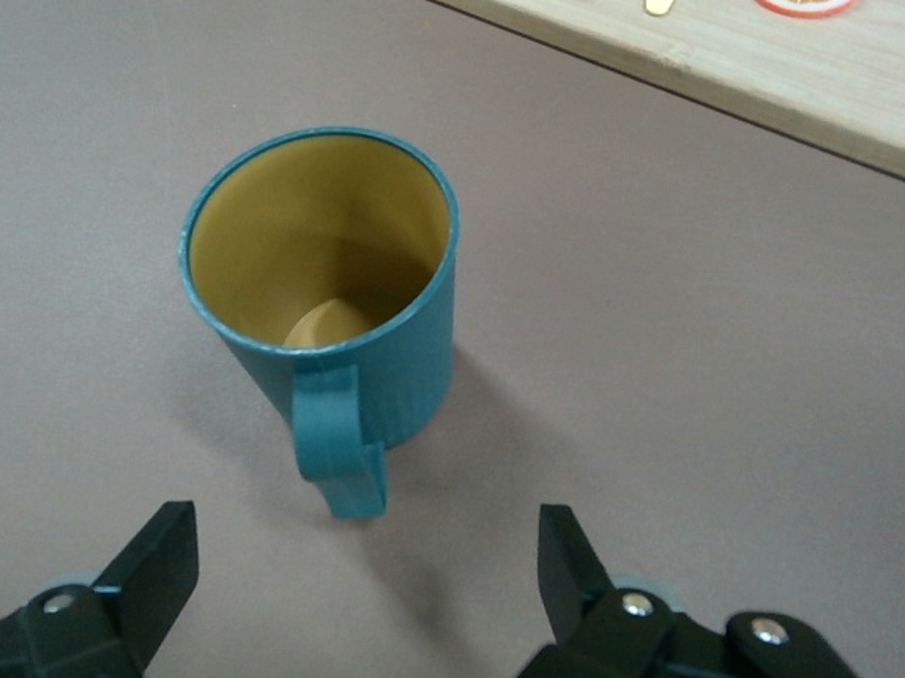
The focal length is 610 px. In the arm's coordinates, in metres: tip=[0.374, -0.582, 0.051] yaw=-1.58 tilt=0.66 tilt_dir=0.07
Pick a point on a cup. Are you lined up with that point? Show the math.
Cup: at (317, 242)
Spot straight below the gripper: (389, 579)
Error right in the image ≈ -0.025 m
Error up in the image ≈ 0.119 m
Image right, in the arm's axes = (cos(yaw), sin(yaw)) = (cos(-1.58), sin(-1.58)) = (-0.009, -1.000)
Image up, in the arm's axes = (-sin(yaw), cos(yaw)) = (1.000, -0.009)
Move = error right × image right + error up × image up = -0.025 × (-0.009, -1.000) + 0.119 × (1.000, -0.009) = (0.119, 0.024) m
New position = tip + move = (0.374, -0.582) + (0.119, 0.024) = (0.493, -0.558) m
Length of the move = √(0.119² + 0.024²) = 0.121 m
Lined up (within 0.02 m)? 0.121 ≥ 0.02, so no
